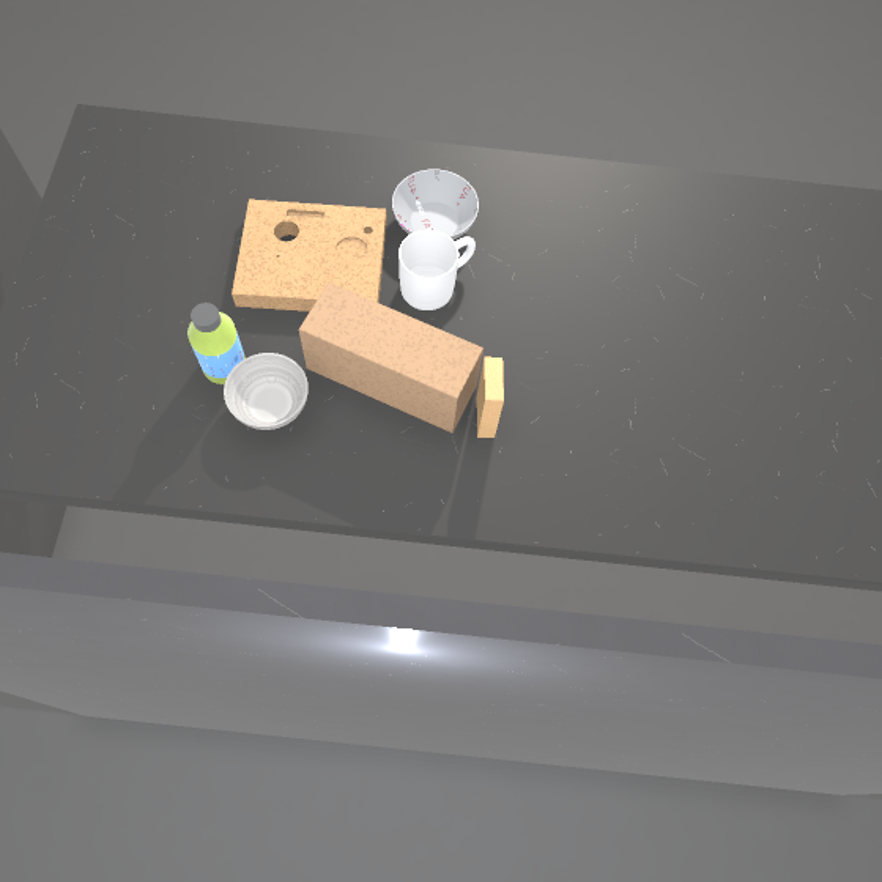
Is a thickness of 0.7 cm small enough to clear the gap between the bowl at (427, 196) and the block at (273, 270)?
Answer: yes
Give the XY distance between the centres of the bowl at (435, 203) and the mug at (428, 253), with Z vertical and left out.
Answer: 10.4 cm
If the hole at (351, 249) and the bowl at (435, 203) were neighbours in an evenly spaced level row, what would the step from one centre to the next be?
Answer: 12.5 cm
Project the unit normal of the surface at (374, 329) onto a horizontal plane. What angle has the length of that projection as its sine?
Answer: 0 deg
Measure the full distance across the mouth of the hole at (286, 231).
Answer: 3.2 cm
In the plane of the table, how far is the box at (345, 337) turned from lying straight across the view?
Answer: 25 deg
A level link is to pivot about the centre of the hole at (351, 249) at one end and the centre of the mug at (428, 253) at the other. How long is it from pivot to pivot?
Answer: 10.2 cm
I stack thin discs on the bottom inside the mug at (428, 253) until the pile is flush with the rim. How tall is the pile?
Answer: 6.6 cm
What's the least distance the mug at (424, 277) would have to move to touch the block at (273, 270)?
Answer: 2.4 cm
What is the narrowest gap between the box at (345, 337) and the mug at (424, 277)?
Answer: 6.4 cm
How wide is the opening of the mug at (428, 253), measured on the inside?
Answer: 6.8 cm
